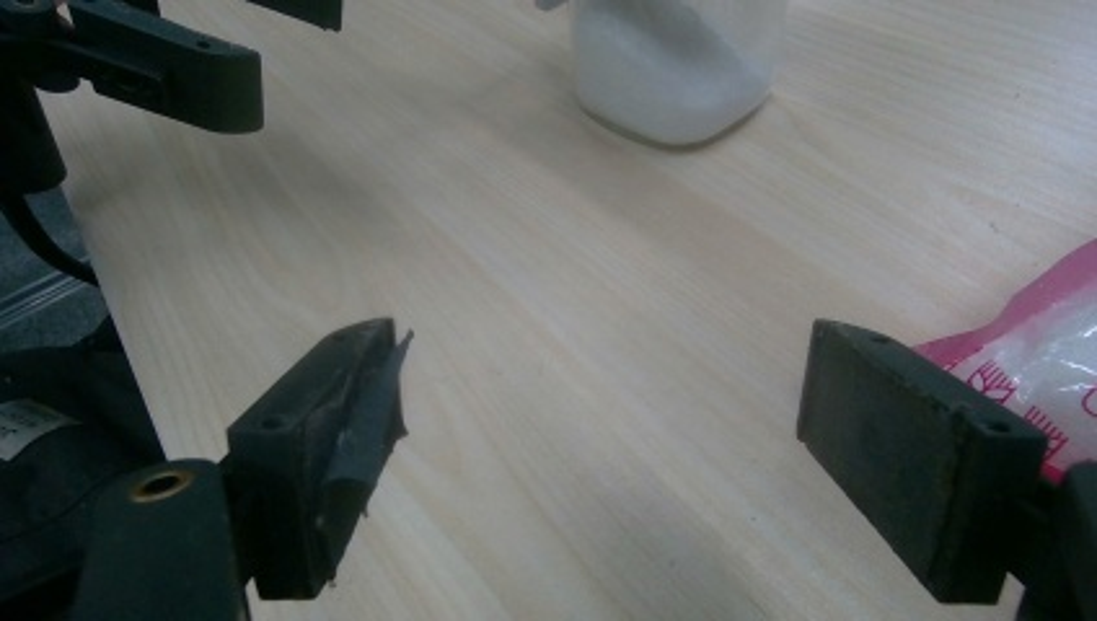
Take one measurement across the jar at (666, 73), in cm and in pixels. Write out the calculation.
Actual size ≈ 8.0 cm
Edges: (575, 73), (774, 73)
Apparent size = 774 − 575 = 199 px
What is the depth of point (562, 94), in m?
0.259
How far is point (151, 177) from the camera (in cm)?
24.9
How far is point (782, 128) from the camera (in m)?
0.229
